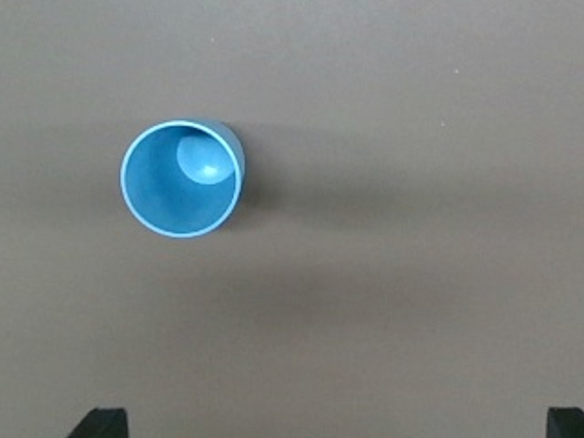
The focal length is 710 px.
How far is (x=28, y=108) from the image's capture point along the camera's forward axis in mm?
569

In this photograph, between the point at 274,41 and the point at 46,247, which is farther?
the point at 46,247

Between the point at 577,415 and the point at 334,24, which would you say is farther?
the point at 334,24

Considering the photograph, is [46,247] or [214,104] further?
[46,247]

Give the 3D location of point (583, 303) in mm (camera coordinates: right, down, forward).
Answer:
(251, 74, 592)

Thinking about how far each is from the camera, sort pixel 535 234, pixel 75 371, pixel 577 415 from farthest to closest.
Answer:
1. pixel 75 371
2. pixel 535 234
3. pixel 577 415

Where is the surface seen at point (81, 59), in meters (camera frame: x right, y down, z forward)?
(-0.160, -0.123, 0.556)

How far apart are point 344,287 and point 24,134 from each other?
0.920 ft

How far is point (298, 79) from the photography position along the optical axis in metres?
0.55

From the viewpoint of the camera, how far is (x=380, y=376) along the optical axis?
62.1cm

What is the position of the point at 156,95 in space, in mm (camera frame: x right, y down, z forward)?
(-104, -97, 562)

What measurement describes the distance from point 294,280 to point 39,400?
0.24m

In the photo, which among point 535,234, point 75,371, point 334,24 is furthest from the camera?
point 75,371

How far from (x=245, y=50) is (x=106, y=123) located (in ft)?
0.40

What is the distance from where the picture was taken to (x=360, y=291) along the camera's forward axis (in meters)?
0.60

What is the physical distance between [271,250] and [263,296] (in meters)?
0.04

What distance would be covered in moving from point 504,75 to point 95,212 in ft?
1.13

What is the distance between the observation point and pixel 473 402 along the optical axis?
62.3cm

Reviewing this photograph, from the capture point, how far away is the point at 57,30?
0.55 metres

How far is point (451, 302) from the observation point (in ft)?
1.96

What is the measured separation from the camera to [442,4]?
0.53 m

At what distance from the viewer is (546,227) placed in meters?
0.57

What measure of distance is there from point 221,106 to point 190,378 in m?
0.23
